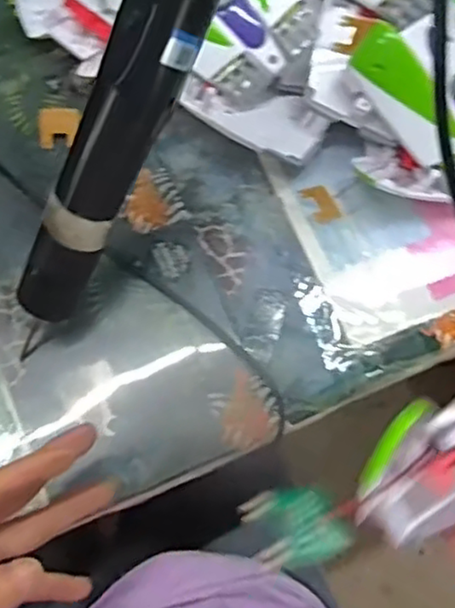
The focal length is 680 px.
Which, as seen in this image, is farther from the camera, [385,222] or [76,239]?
[385,222]

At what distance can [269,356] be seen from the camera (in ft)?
1.347

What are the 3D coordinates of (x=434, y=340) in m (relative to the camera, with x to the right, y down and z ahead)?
(0.124, 0.022, 0.419)

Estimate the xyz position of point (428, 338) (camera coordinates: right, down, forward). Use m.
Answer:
(0.121, 0.021, 0.420)

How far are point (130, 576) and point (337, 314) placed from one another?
0.248 m

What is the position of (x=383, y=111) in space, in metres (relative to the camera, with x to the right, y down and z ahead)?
(0.092, -0.114, 0.402)

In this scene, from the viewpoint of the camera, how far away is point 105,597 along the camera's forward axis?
0.483 meters

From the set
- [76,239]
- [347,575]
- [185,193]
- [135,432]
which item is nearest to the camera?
[76,239]

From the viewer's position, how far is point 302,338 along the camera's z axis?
417 mm

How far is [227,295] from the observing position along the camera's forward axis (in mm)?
419

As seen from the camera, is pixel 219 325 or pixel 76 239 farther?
pixel 219 325

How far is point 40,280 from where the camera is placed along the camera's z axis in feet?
1.177

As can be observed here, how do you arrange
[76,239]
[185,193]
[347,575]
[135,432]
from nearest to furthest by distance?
[76,239]
[135,432]
[185,193]
[347,575]

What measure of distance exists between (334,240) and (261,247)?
4.7 cm

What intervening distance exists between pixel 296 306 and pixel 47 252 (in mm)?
157

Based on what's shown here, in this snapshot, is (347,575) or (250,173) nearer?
(250,173)

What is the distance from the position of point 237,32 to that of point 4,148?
6.63 inches

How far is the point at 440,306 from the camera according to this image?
0.428m

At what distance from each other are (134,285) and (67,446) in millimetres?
125

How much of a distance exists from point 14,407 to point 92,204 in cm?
13.5

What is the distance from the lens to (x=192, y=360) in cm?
40.3

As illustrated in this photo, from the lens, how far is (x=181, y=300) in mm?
416

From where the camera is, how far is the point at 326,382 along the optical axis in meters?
0.412
